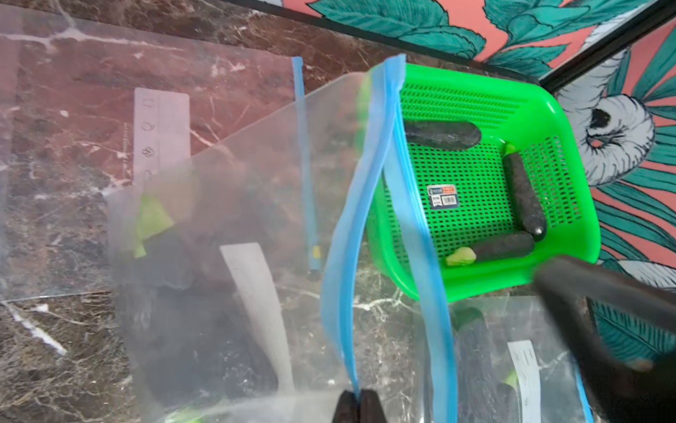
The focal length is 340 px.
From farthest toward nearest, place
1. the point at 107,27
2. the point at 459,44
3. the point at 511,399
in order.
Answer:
1. the point at 459,44
2. the point at 511,399
3. the point at 107,27

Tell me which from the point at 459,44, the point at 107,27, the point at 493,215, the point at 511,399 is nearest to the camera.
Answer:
the point at 107,27

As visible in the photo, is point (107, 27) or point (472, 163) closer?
point (107, 27)

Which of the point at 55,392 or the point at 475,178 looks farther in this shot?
the point at 475,178

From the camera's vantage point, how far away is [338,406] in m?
0.086

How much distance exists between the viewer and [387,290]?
435 mm

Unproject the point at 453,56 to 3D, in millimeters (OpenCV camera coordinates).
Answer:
(229, -285, 653)

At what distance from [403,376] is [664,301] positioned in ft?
1.151

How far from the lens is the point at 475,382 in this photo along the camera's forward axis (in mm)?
405

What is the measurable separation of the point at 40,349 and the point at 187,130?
0.757 feet

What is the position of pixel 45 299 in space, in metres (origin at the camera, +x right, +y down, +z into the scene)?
(-0.253, 0.073, 0.309)

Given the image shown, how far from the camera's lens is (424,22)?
0.573 meters

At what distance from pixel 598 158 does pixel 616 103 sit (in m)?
0.100

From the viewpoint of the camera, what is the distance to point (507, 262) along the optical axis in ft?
1.569

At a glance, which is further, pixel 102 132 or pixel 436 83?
pixel 436 83

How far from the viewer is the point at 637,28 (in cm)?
58.1

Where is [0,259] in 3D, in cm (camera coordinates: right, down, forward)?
(-28.6, 3.9, 30.5)

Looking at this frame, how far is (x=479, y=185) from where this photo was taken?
54.3 centimetres

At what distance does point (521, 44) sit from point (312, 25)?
0.424 meters

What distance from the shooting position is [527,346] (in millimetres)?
466

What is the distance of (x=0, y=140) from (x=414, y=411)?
1.641 feet

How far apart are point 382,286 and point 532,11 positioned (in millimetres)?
516

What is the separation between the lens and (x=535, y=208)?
20.53 inches
